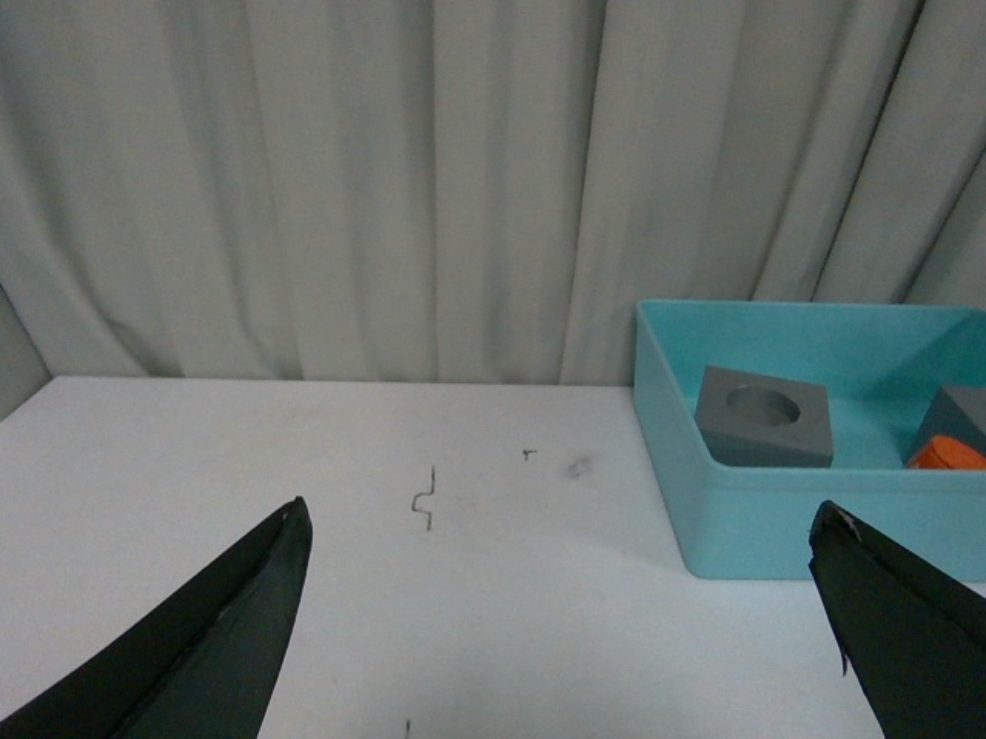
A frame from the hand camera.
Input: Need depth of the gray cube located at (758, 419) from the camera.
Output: The gray cube located at (758, 419) appears at a camera distance of 17.1 in.
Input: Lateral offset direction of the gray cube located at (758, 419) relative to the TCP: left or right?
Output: With the gripper as reference, the gray cube located at (758, 419) sits to the right.
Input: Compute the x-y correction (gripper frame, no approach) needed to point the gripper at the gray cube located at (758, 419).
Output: The in-plane displacement from the gripper axis to the gray cube located at (758, 419) amounts to 7.1 in to the right and 6.8 in down.
